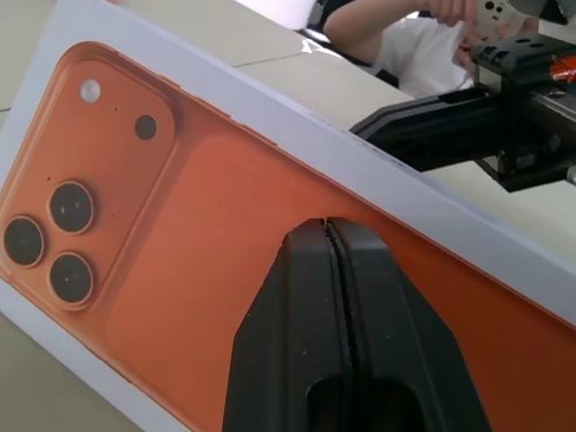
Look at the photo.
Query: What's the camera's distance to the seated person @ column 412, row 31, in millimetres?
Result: I'd estimate 950 mm.
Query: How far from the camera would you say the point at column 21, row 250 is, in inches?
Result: I'd say 5.4 in.
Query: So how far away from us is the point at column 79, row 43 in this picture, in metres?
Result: About 0.126 m.
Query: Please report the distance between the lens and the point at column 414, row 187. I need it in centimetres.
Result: Estimated at 10.9 cm.
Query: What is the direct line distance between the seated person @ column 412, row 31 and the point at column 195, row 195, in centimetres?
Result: Estimated: 95.3 cm.
